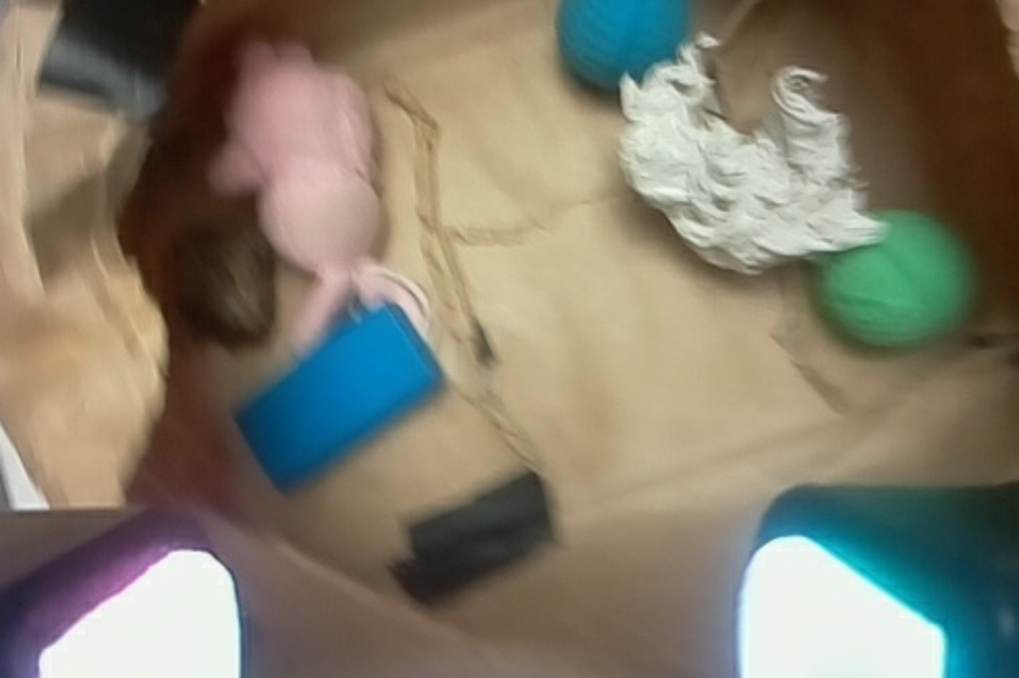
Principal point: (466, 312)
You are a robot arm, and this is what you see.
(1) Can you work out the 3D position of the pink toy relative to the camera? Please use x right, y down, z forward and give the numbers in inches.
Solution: (-1.8, -1.6, 7.5)
